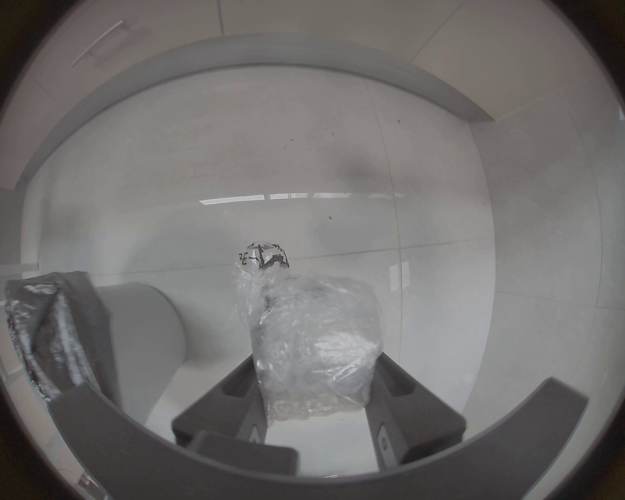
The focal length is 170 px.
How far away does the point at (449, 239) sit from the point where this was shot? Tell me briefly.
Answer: The distance between the lens and the point at (449, 239) is 14.0in.
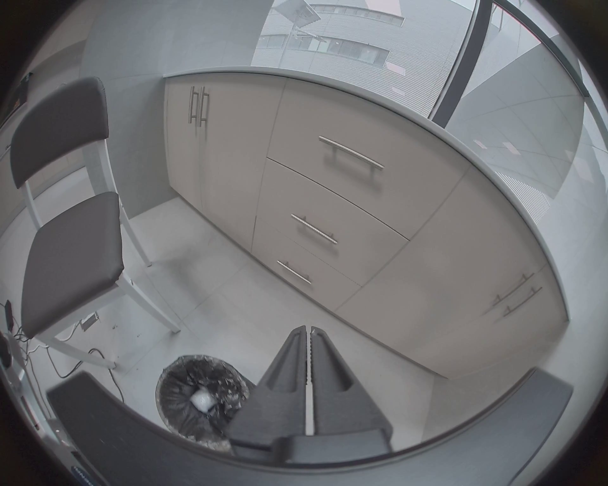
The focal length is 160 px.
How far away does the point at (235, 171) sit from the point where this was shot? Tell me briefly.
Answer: The distance between the lens and the point at (235, 171) is 20.9in.
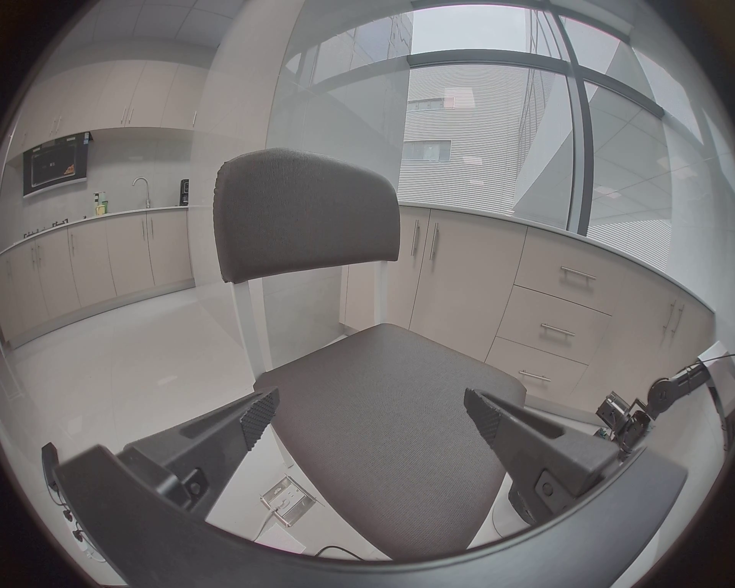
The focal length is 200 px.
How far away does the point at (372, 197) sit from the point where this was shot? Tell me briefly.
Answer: The distance between the lens and the point at (372, 197) is 15.1in.
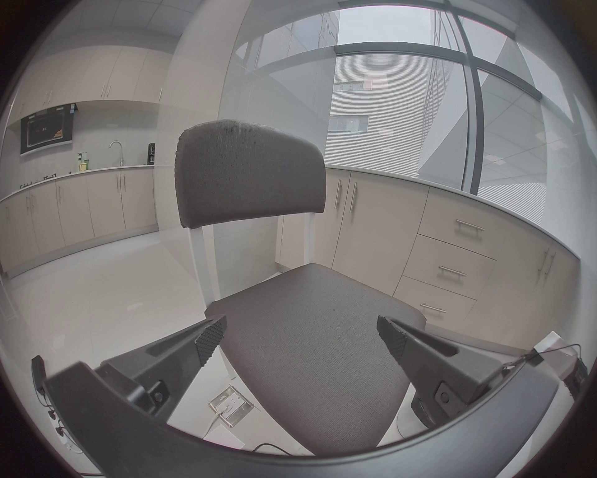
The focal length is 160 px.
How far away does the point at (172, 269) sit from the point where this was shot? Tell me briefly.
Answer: The distance between the lens and the point at (172, 269) is 43.7in.
